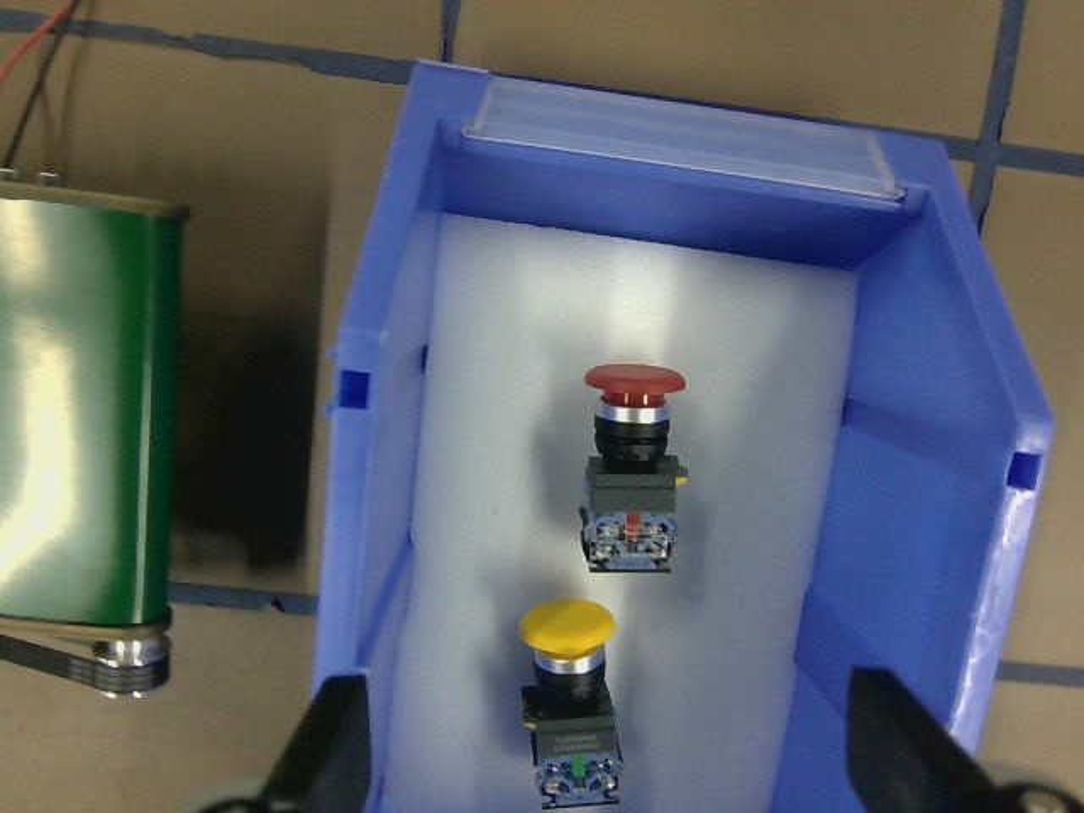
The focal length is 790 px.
> To pick up the yellow-capped button @ (569, 627), how wide is it across? Use a full sentence.
The physical width of the yellow-capped button @ (569, 627) comes out to 3.7 centimeters.
> Give me the depth of the yellow-capped button @ (569, 627). Use a full sentence.
The photo places the yellow-capped button @ (569, 627) at a depth of 31.4 centimeters.
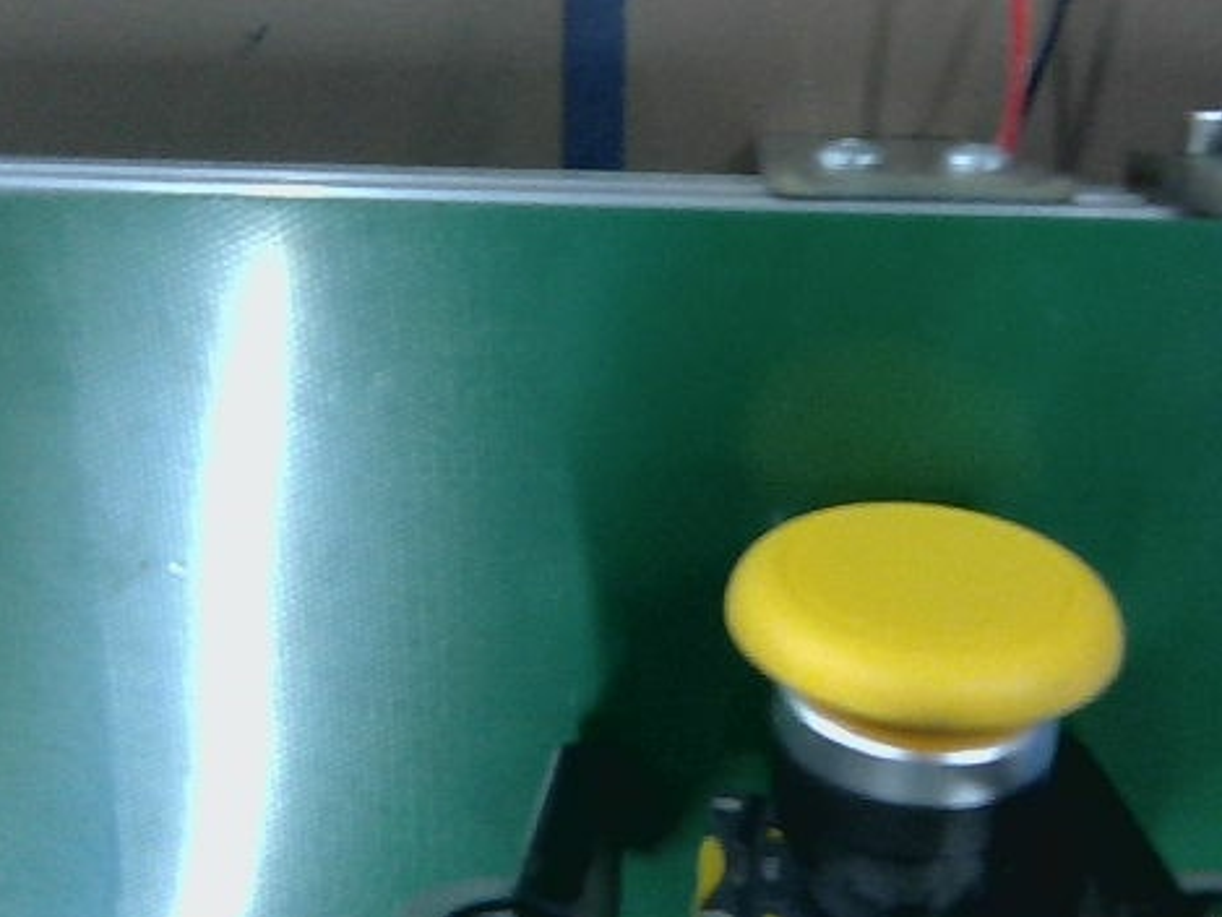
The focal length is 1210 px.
> Give me the depth of the yellow-capped button. Use a full sentence.
The photo places the yellow-capped button at a depth of 11.6 centimeters.
